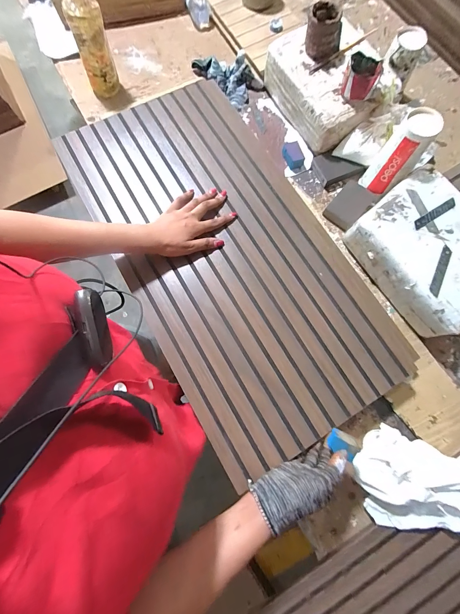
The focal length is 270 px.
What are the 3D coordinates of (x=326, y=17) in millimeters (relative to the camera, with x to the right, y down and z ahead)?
(195, -585, 543)

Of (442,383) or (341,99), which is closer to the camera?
(442,383)

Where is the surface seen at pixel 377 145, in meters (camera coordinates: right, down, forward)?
(0.332, -0.365, 0.608)

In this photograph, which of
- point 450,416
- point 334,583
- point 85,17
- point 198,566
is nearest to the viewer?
point 198,566

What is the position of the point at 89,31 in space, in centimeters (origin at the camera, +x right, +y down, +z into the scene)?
(-31.1, -60.9, 59.6)

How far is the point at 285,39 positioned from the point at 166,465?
34.22 inches

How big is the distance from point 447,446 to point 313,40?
0.863 m

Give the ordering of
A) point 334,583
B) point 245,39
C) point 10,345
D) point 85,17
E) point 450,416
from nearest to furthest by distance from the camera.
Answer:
point 10,345 → point 334,583 → point 450,416 → point 85,17 → point 245,39

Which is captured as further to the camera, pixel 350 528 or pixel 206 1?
pixel 206 1

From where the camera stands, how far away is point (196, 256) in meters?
0.509

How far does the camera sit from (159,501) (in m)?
0.213

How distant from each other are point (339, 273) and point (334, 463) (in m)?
0.318

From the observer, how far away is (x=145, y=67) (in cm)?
75.9

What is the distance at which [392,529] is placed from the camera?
1.504ft

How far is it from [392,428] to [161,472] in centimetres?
46.6

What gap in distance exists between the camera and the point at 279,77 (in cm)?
63.7

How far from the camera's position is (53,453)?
17.3 cm

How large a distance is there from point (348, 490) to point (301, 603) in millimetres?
189

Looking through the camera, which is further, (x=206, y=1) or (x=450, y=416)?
(x=206, y=1)

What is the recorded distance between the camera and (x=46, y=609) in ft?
0.446

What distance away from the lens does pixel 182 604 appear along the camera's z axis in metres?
0.288

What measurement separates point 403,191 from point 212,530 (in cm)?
64.7

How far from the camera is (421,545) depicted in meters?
0.452
